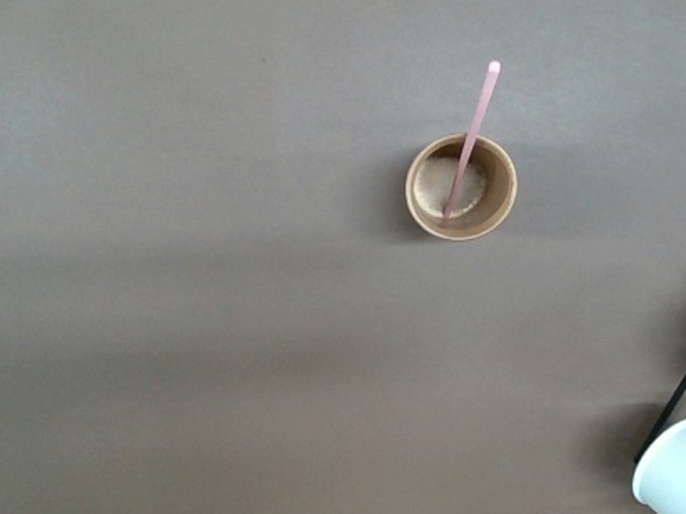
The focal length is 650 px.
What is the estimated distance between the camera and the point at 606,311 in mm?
603

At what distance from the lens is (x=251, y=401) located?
65.2cm

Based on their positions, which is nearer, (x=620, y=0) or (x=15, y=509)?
(x=620, y=0)

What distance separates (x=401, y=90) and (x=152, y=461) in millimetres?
448

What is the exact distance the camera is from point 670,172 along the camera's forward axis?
0.58m

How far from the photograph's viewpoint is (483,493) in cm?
64.4

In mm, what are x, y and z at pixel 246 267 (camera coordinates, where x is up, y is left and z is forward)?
(-11, 92, 632)

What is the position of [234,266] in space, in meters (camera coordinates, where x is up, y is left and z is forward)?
(-0.010, 0.103, 0.633)

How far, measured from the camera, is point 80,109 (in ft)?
2.05

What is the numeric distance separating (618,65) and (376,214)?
0.26 metres

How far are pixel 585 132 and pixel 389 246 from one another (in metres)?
0.21

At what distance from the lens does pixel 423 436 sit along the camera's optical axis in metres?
0.64

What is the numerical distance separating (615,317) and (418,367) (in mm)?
197

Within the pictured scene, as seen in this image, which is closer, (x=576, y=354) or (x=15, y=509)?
(x=576, y=354)

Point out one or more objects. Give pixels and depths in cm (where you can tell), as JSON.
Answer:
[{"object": "brown tube", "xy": [463, 189]}, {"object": "pale-pink chopstick", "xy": [469, 139], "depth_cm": 47.9}]

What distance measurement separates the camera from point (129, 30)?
609mm

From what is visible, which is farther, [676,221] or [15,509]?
[15,509]

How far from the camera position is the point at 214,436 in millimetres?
662
